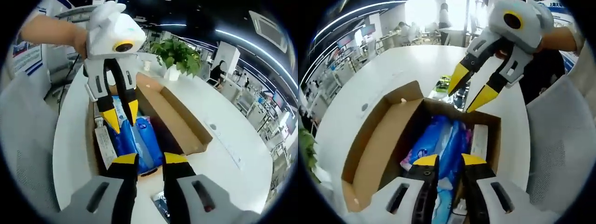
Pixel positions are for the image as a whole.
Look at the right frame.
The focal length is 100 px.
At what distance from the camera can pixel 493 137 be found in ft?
0.539

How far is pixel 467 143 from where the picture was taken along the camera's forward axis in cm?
17.1

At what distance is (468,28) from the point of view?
2.392 ft

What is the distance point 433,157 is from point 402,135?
71 millimetres

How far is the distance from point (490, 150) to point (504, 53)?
0.170m

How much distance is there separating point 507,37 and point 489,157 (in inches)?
7.50

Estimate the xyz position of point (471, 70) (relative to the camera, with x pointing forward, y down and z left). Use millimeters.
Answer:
(123, -55, -28)

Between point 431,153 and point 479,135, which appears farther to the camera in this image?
point 479,135

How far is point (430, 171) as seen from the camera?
0.071 metres

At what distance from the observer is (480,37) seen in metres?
0.110

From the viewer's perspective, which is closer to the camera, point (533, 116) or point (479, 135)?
point (479, 135)

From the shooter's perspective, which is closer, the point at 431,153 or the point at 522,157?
the point at 431,153

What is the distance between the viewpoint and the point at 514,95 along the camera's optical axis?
32.8 centimetres

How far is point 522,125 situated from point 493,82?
0.239m

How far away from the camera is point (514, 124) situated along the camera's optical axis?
254 mm

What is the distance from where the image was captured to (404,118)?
0.166 meters

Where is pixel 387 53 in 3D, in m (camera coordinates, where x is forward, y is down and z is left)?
(0.672, -0.547, 0.602)

